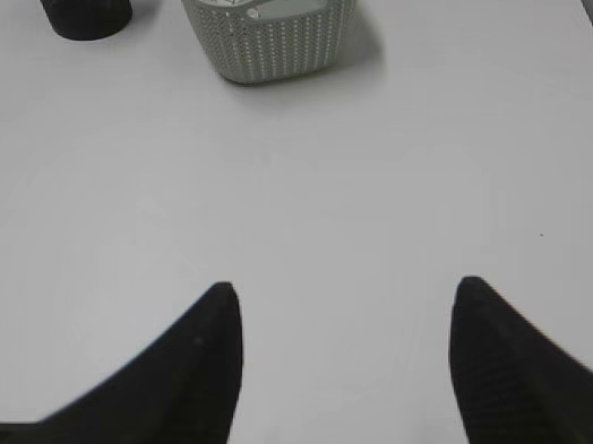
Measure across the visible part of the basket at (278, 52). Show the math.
Physical span ≈ 13.3 cm
Edge pixels: (189, 19), (350, 19)
Span in the image = 350 - 189 = 161 px
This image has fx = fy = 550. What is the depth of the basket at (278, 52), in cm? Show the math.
Depth = focal length · physical span / span in the image = 550 · 13.3 / 161 = 45.4 cm
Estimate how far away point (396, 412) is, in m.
0.33
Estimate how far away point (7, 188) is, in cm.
42.2
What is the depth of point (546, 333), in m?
0.36
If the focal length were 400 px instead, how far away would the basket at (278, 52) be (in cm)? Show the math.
Depth = focal length · physical span / span in the image = 400 · 13.3 / 161 = 33.0 cm
